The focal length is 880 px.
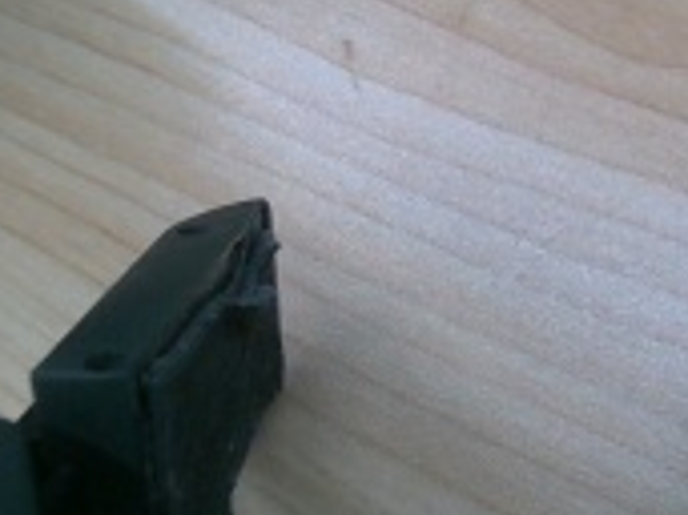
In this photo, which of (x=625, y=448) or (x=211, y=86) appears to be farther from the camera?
(x=211, y=86)

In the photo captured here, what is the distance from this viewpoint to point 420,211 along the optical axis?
0.117m

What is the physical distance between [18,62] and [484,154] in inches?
2.80

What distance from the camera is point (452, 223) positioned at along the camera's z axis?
115 millimetres

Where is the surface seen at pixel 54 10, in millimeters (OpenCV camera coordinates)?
(-44, -39, 141)

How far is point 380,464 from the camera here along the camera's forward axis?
0.338 feet

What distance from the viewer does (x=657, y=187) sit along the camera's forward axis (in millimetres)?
113

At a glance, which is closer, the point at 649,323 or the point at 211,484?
the point at 211,484

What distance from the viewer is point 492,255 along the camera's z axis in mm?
112

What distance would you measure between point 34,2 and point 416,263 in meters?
0.076

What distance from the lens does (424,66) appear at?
0.418 ft

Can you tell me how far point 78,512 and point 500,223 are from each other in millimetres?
65

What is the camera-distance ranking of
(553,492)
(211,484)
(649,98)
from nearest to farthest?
(211,484) → (553,492) → (649,98)

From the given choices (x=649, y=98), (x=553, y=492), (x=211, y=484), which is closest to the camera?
(x=211, y=484)

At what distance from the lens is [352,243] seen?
116 mm

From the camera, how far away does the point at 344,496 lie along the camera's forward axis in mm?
102

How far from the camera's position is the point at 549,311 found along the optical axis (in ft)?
0.354

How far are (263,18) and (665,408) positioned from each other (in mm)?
82

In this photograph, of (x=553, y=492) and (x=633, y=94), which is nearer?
(x=553, y=492)

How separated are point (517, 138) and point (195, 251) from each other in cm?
5.5

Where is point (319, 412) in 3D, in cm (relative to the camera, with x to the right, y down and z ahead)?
(-0.2, 1.8, 10.7)

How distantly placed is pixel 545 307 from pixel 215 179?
0.158 ft

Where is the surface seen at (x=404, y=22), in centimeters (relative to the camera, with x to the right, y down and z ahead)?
(0.9, -3.6, 13.1)
